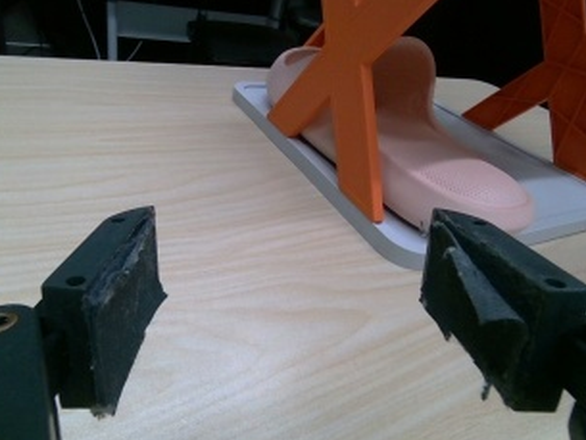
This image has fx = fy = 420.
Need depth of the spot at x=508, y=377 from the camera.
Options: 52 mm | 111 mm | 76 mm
76 mm
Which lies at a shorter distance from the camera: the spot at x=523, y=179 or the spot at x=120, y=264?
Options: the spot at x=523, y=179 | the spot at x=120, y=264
the spot at x=120, y=264
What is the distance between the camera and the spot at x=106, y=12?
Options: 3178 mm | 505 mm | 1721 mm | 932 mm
1721 mm
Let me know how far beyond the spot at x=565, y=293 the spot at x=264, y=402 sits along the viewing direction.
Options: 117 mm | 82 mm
82 mm
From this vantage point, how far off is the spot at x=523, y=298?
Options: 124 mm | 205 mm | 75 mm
75 mm
